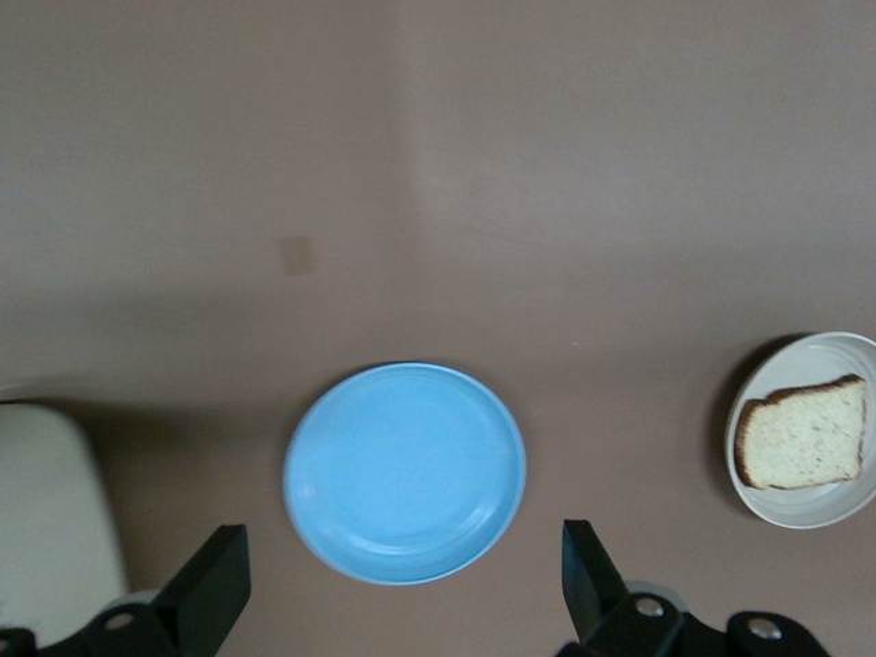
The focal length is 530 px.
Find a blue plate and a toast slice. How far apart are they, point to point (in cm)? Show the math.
Blue plate: pixel (405, 472), depth: about 45.9 cm
Toast slice: pixel (801, 434), depth: about 50.7 cm
Offset across the image: about 37.9 cm
Depth offset = 50.7 - 45.9 = 4.8 cm
Total distance = sqrt(offset across the image^2 + depth offset^2) = sqrt(37.9^2 + 4.8^2) = 38.2 cm
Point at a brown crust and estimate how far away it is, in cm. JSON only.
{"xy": [780, 396], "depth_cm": 50.0}
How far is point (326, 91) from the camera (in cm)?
40.2
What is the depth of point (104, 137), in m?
0.383
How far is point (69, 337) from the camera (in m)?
0.402
